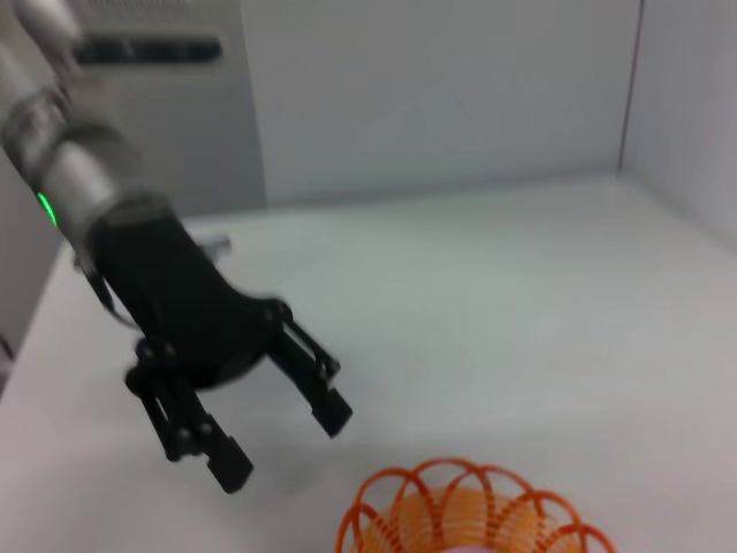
what's the gap in depth from point (x=456, y=509) to point (x=372, y=22)
[centimetres] 34.0
What's the depth of point (x=591, y=440) in this frame? [centimetres] 42.2
At what distance from the camera does point (x=245, y=235) appear? [centimetres] 69.7
How far is point (x=348, y=141) from me, looking through this camera? [centimetres] 73.9
